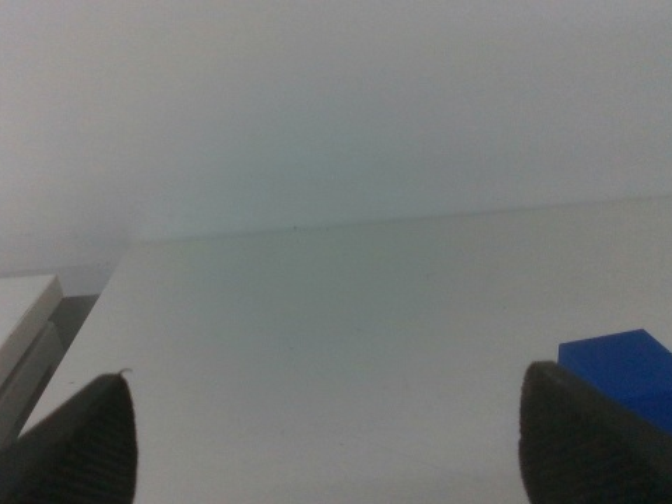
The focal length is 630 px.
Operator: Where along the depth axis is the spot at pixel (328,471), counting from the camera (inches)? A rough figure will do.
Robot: about 14 in
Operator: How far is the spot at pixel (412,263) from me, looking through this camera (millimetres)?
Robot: about 561 mm
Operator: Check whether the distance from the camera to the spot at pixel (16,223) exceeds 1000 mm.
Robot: no
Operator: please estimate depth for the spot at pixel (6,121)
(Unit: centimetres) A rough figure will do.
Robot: about 59 cm
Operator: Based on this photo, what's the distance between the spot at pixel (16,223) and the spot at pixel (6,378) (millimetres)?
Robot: about 203 mm
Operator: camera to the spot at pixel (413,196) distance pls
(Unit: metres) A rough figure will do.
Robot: about 0.64 m
